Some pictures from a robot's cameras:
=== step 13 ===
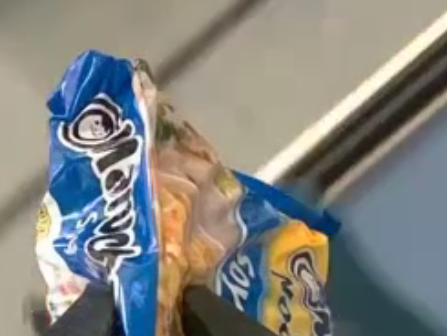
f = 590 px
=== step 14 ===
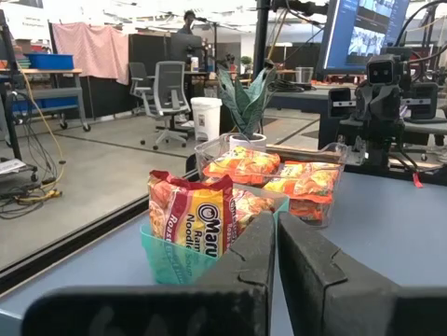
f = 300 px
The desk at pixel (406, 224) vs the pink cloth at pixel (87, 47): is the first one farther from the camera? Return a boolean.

False

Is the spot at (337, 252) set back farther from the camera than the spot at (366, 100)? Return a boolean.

False

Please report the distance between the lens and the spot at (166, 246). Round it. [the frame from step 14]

Roughly 13 inches

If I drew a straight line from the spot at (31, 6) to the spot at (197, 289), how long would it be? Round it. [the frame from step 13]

Roughly 90 inches

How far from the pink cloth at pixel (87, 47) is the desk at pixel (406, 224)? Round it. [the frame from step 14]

Roughly 230 inches

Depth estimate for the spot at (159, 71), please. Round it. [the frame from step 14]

Roughly 146 inches

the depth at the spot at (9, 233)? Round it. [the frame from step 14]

Roughly 84 inches

